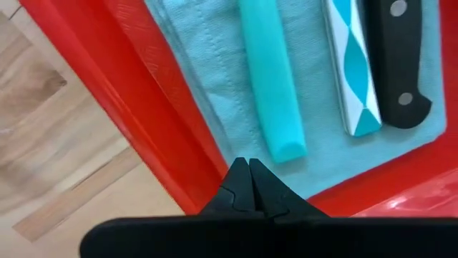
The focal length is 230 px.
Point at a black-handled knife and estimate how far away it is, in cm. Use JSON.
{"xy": [393, 15], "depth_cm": 9.9}
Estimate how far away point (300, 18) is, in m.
0.105
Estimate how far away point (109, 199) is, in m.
0.146
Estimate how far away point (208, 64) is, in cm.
10.9
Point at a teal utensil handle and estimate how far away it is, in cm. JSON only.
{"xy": [273, 83], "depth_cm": 10.8}
